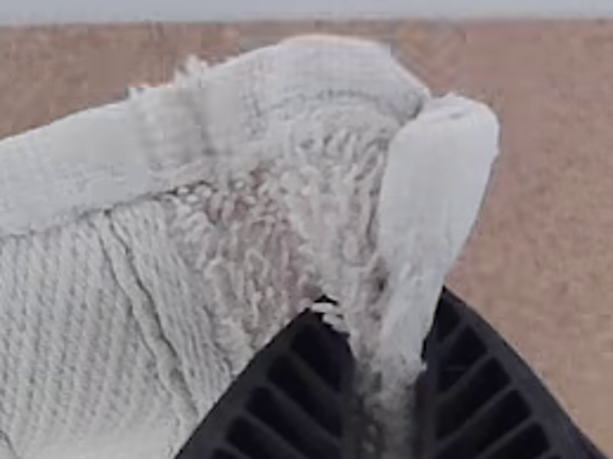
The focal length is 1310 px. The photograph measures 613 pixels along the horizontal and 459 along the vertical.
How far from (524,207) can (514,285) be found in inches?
0.61

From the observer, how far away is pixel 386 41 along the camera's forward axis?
25.3 cm

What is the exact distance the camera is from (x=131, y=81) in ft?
0.82

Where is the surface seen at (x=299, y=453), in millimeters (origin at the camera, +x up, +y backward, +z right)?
(-22, -128, -1)

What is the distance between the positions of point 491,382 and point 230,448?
0.03m

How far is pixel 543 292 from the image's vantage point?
0.23 metres

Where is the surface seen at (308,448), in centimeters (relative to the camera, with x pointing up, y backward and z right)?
(-2.2, -13.0, 0.0)

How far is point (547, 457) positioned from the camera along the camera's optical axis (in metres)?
0.12

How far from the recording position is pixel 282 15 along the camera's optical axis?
0.857 feet

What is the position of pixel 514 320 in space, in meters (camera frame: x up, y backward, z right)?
(-0.016, -0.232, 0.037)

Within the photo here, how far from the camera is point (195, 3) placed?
0.864 feet

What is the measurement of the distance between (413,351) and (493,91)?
113 mm

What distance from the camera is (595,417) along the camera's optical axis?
0.23 metres

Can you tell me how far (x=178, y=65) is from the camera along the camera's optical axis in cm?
25.1

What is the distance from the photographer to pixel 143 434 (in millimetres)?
185
